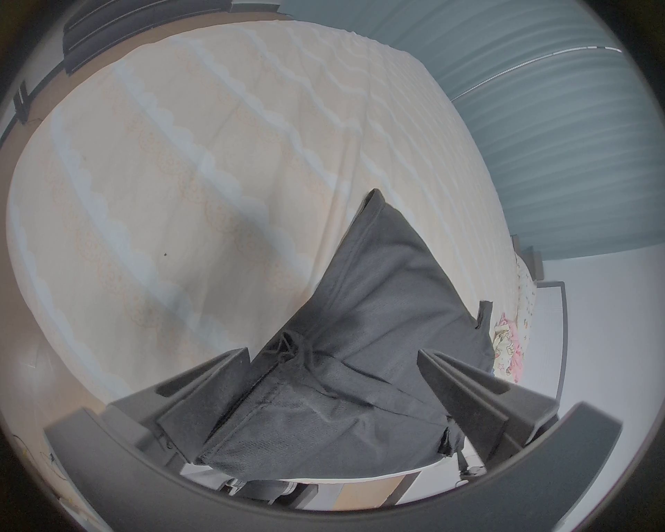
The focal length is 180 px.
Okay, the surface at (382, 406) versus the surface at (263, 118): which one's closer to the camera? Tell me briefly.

Looks like the surface at (263, 118).

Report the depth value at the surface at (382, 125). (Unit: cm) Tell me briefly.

22.1cm or so.

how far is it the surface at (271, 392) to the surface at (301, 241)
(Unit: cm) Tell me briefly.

approx 11.1cm

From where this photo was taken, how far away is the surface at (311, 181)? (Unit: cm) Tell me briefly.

Somewhere near 14.6cm.

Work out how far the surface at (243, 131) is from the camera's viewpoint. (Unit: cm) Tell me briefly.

Estimated at 11.7cm.

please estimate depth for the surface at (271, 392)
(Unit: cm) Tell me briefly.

Maybe 10.3cm.

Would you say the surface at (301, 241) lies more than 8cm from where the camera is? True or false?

true

